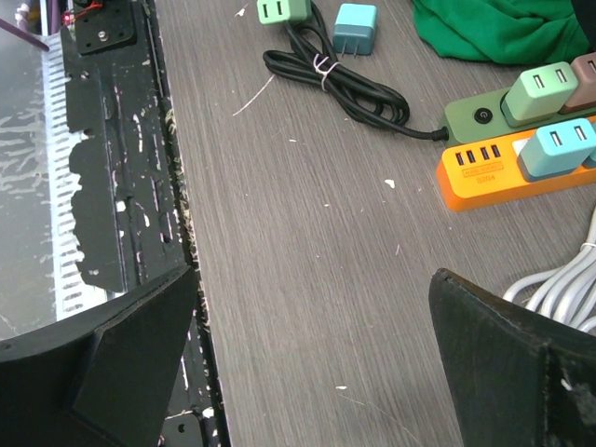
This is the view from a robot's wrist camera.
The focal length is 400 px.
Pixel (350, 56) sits four hundred twenty-nine millimetres from the camera.
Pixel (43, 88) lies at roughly four hundred seventy-three millimetres from the camera.
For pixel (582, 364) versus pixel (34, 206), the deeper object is pixel (34, 206).
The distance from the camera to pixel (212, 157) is four hundred twelve millimetres.
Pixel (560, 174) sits three hundred fifteen millimetres from the camera.
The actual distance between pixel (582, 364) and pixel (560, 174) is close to three hundred ten millimetres.
